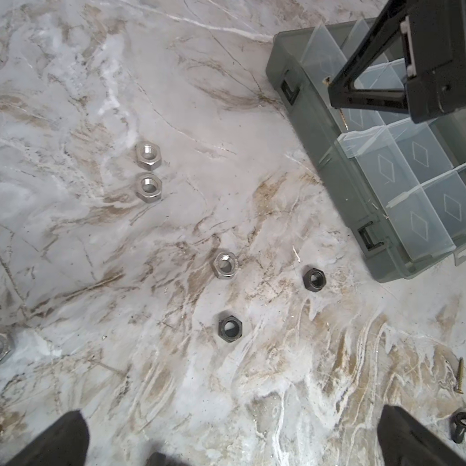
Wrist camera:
Horizontally in the photo, is the path from the black bolt located at <464, 420> to the grey organiser box located at <385, 160> to the right or to the left? Left.
If the gripper has to get away from the grey organiser box located at <385, 160>, which way should it move vertically in the image, down or up? Down.
